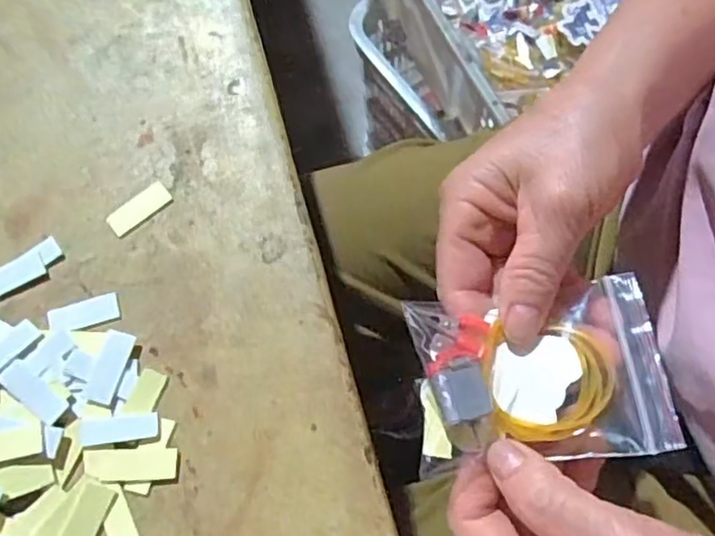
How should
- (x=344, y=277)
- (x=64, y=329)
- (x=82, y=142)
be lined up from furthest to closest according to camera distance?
(x=344, y=277) > (x=82, y=142) > (x=64, y=329)

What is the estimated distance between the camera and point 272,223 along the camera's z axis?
28.3 centimetres

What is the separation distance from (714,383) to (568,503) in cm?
11.4

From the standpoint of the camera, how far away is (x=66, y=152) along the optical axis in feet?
0.98

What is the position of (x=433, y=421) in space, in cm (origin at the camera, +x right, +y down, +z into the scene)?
(3.0, 5.9, 24.5)

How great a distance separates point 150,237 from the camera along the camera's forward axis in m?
0.28

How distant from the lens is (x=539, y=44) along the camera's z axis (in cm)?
75.5

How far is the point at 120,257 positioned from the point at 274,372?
0.08 metres

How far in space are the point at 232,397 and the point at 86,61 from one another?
0.18 m

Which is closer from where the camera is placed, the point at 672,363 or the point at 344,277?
the point at 672,363

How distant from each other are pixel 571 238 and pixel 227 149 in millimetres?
158

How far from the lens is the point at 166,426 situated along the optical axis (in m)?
0.26

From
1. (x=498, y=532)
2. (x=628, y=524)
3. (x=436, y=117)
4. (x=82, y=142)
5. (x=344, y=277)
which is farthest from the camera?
(x=436, y=117)

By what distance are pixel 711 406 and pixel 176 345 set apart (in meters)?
0.24

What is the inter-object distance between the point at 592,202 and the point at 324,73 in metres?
0.99

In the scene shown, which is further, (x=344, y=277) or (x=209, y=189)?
(x=344, y=277)

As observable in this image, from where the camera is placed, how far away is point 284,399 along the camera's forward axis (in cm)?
25.7

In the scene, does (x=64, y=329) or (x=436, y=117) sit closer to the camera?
(x=64, y=329)

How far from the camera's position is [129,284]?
27.7cm

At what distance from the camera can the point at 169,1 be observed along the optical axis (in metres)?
0.33

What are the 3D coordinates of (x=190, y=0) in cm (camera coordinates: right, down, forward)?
(-8.3, -13.3, 32.5)

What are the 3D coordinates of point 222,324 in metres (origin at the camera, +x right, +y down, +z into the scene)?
(-0.056, 0.024, 0.271)

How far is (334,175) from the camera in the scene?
40.7 centimetres
